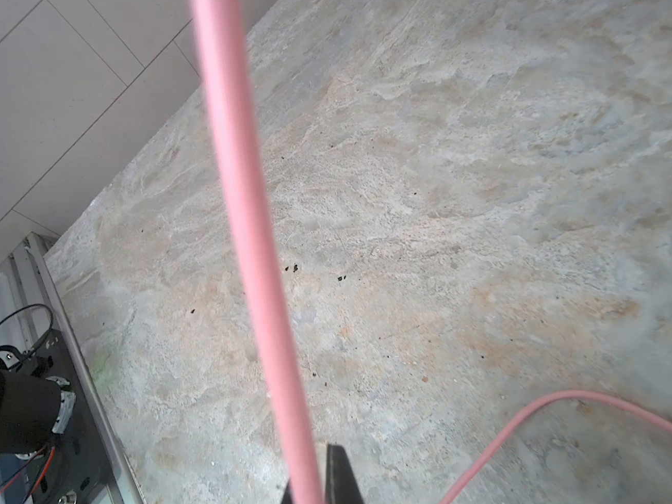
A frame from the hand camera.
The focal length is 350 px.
Operator: Taking point (x=353, y=433) as the reference, how far behind it is point (x=182, y=165) in depth? A rough figure will do.
Robot: The depth of point (x=182, y=165) exceeds that of point (x=353, y=433) by 217 millimeters.
Operator: In terms of distance to the camera, which is greater: point (x=82, y=206) or point (x=196, y=462)?
Robot: Looking at point (x=82, y=206) and point (x=196, y=462), the one further back is point (x=82, y=206).
Operator: Need the farther of point (x=266, y=8) and point (x=193, y=316) from the camera.
Robot: Ranking point (x=266, y=8) and point (x=193, y=316) by depth, the farther comes out as point (x=266, y=8).
Operator: Compute the depth of point (x=590, y=64) in camera coordinates. A rough figure will do.
Robot: Relative to the camera, point (x=590, y=64) sits at a depth of 304 millimeters.
